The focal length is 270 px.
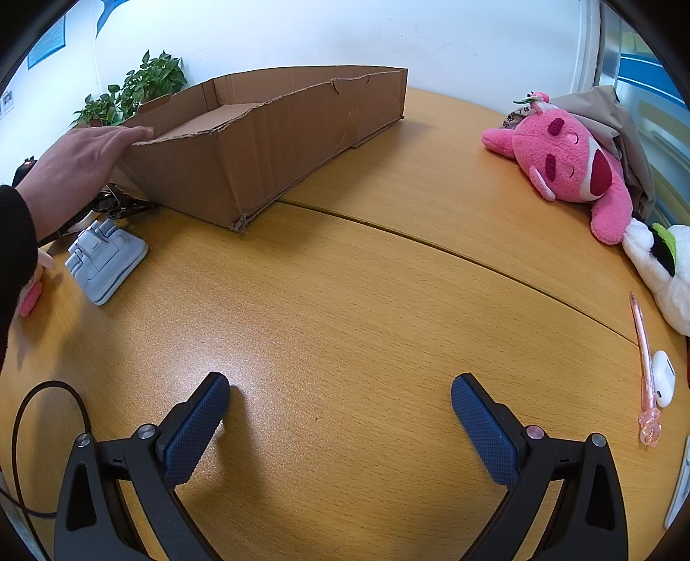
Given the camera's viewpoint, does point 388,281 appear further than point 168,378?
Yes

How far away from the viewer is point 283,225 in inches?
7.09

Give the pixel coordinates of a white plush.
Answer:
[660, 272]

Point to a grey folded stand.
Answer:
(108, 259)

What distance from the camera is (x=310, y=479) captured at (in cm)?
8.8

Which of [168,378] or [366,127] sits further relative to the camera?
[366,127]

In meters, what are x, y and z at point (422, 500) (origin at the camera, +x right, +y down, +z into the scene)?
(0.034, 0.085, 0.081)

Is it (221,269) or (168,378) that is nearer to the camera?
(168,378)

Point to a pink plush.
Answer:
(569, 160)

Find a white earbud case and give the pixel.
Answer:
(662,380)

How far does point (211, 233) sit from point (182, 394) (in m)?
0.12

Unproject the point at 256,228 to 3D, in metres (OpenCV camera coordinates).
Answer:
(-0.061, -0.049, 0.179)

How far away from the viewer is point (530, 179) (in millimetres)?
254

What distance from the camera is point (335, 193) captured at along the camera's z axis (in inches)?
8.07

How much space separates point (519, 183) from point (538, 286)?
0.17m

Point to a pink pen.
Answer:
(645, 367)

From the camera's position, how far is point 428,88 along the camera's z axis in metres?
0.62

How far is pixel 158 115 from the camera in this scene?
13.06 inches

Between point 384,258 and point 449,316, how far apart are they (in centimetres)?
5.3

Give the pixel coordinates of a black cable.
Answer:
[14,432]

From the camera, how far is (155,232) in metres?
0.18

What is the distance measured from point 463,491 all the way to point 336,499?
5.5cm

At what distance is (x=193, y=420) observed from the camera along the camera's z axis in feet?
0.24
